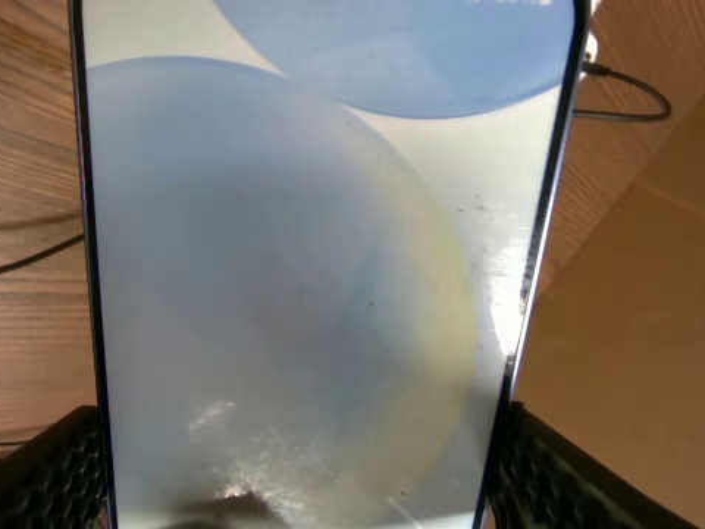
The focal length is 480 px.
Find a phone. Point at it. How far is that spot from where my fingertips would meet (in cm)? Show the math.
Where the fingertips would meet: pixel (280, 434), depth ~ 9.5 cm
Phone: pixel (320, 137), depth ~ 7.6 cm
Ahead = object depth - fingertip depth = 7.6 - 9.5 = -1.9 cm
Right of the fingertips ~ 0.7 cm
Down from the fingertips ~ -5.4 cm
Distance = sqrt(ahead**2 + right**2 + down**2) = sqrt((-1.9)**2 + 0.7**2 + (-5.4)**2) = 5.8 cm
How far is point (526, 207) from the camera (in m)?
0.081
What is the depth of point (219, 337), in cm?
8.6
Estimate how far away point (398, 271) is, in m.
0.084
